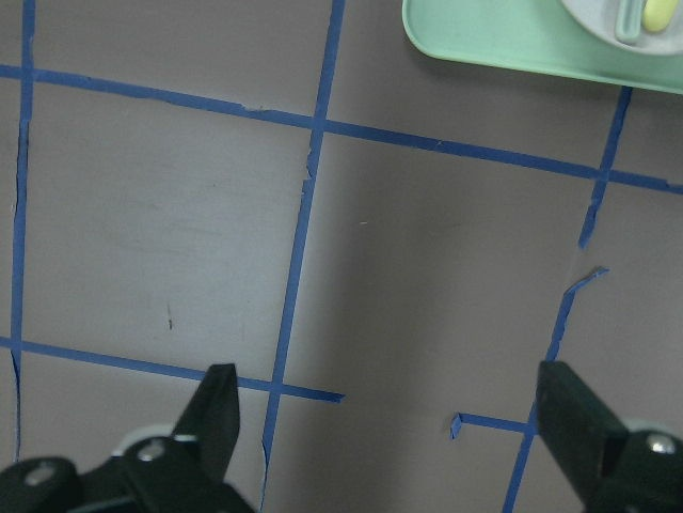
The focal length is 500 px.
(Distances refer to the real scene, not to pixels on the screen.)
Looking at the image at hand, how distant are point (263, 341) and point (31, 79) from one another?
28.5cm

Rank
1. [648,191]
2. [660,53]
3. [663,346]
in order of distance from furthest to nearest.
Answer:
[663,346], [648,191], [660,53]

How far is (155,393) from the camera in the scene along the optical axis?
45.7 cm

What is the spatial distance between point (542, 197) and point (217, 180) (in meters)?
0.27

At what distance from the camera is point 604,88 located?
39.8cm

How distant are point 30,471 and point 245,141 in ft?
1.13

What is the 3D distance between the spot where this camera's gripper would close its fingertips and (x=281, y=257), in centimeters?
28.0

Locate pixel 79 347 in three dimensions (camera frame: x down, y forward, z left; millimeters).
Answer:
(84, 448, 243)

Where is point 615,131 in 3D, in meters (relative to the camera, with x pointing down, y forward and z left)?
(-0.100, 0.405, -0.215)

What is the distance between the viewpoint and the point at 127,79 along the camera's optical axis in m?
0.40

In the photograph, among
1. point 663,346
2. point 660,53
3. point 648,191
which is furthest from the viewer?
point 663,346

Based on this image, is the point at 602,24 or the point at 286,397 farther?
the point at 286,397

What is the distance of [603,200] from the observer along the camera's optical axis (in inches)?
16.40

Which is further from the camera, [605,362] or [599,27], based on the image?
[605,362]

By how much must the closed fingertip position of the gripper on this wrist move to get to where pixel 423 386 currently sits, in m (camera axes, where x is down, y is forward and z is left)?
(0.081, 0.295, -0.055)

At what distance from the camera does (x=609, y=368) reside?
0.45 meters

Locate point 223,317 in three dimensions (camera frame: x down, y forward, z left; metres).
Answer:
(0.056, 0.440, 0.112)

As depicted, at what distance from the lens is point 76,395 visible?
0.46 meters

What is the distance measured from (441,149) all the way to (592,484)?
332 millimetres

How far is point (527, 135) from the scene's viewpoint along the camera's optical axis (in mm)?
406

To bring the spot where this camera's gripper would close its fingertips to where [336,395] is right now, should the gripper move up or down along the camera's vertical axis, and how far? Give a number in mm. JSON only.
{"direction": "down", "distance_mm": 90}

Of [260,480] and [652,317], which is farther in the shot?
[260,480]

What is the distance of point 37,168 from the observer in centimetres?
41.2

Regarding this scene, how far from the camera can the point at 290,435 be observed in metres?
0.47

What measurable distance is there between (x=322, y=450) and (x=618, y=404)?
0.905ft

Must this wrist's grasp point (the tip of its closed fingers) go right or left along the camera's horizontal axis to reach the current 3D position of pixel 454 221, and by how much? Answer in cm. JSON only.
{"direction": "right", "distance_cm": 7.6}

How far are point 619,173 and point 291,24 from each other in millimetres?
292
